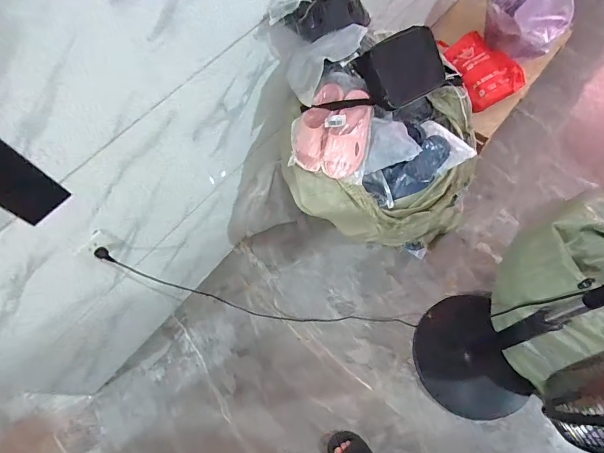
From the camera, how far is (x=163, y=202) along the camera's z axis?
3.608ft

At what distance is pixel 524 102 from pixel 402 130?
3.676 ft

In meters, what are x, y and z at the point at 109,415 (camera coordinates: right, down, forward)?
(-0.660, 0.654, 1.316)

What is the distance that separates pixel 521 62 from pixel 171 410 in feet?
6.481

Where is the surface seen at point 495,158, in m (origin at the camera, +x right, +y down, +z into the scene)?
(0.889, -0.313, 1.625)

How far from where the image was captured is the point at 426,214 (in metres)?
1.136

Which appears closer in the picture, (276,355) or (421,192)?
(421,192)

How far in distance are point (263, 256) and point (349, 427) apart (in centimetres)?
69.8

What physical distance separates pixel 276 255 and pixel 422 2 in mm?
1322

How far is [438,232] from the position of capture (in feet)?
4.729

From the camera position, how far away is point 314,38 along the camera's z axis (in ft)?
3.314

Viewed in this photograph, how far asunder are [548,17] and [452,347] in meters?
1.420

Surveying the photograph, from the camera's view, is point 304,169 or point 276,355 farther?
point 276,355

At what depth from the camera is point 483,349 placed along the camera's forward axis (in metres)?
1.247

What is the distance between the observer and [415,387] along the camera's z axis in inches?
49.56

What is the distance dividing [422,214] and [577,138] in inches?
51.60

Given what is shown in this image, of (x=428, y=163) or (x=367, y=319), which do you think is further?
(x=367, y=319)

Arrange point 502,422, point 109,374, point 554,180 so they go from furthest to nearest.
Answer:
point 554,180
point 109,374
point 502,422

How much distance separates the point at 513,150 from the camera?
163.5 centimetres

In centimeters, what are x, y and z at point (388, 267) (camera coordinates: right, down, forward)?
(35.0, 16.4, 145.4)

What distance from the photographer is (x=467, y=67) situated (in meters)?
1.550

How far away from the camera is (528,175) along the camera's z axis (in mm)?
1638

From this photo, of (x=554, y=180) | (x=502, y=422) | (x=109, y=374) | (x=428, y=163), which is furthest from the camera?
(x=554, y=180)
